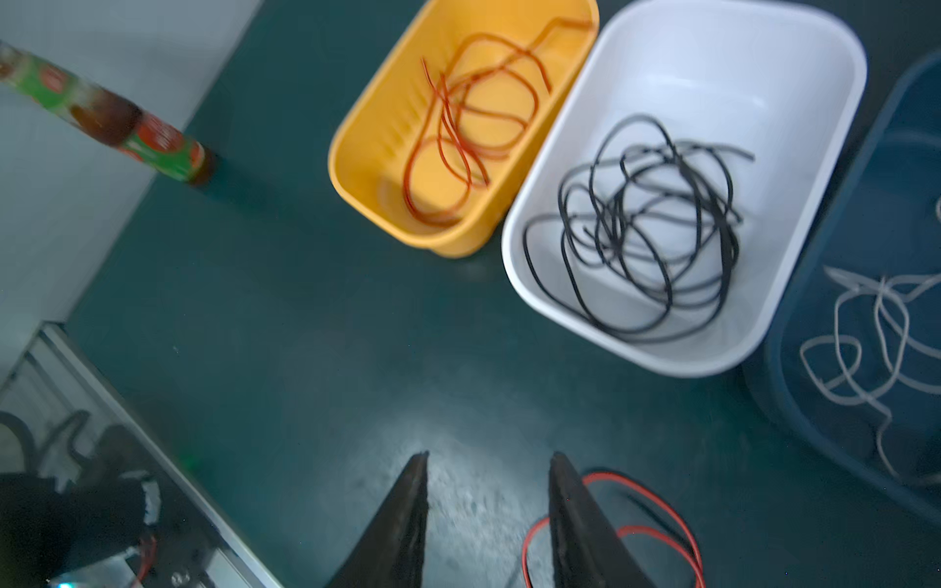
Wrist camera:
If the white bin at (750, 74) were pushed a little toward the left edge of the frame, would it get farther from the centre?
no
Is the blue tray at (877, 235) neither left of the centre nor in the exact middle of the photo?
yes
